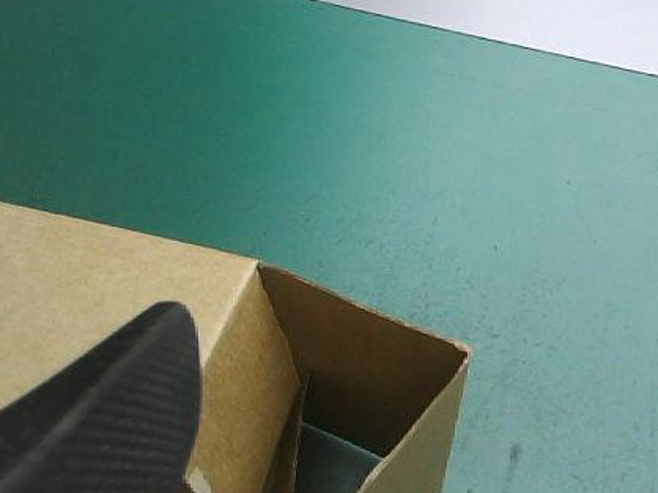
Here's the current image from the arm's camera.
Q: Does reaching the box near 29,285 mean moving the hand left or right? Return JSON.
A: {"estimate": "left"}
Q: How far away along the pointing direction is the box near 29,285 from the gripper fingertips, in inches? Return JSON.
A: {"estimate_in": 7.2}
